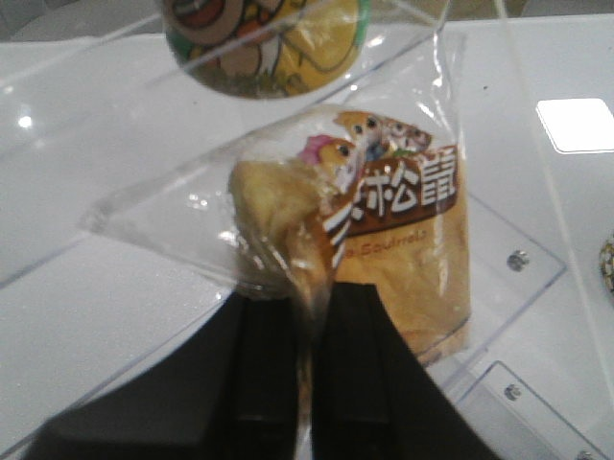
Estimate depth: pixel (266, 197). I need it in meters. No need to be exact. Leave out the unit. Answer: 0.11
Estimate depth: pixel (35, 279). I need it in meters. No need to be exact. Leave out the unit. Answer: 0.33
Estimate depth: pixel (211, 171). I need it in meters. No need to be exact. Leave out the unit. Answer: 0.38
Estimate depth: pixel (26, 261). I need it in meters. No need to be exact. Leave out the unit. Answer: 0.34
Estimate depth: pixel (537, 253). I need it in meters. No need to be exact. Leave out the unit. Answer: 0.34
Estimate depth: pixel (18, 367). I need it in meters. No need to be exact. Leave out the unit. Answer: 0.29
